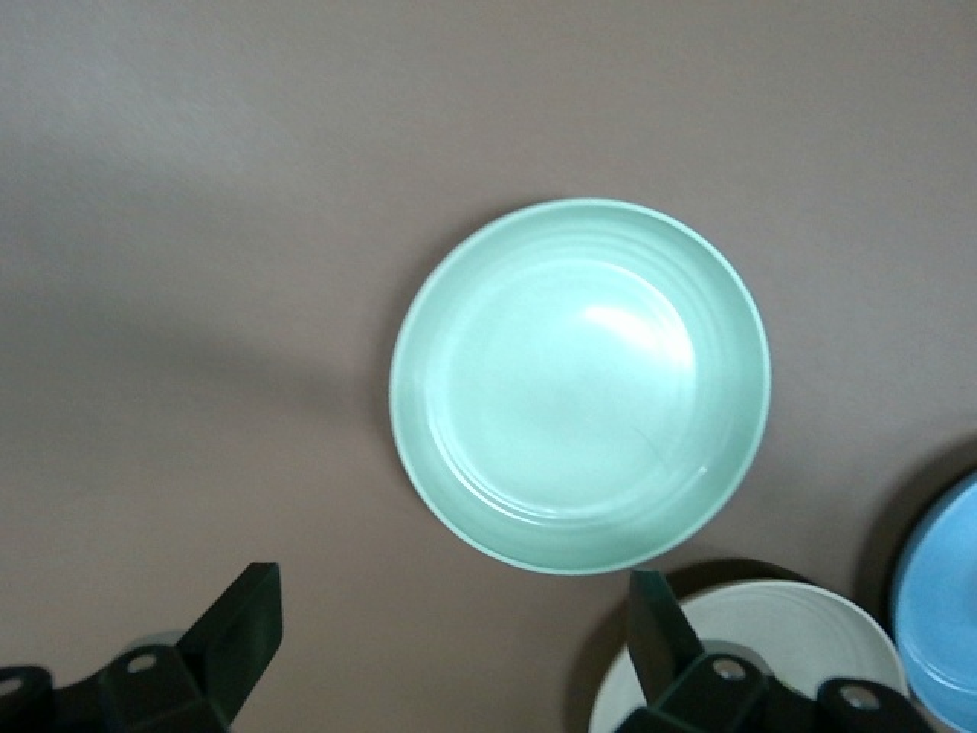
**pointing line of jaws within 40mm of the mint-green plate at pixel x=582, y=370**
no

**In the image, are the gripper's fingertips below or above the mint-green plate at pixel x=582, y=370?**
below

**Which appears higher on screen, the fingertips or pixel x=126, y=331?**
pixel x=126, y=331

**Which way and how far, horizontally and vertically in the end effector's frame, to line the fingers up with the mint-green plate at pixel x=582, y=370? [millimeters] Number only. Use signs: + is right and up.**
59, 50

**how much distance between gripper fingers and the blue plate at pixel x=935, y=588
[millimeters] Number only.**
363

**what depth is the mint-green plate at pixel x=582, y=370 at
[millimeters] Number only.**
323

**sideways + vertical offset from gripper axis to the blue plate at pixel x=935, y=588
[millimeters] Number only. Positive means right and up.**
289, -92

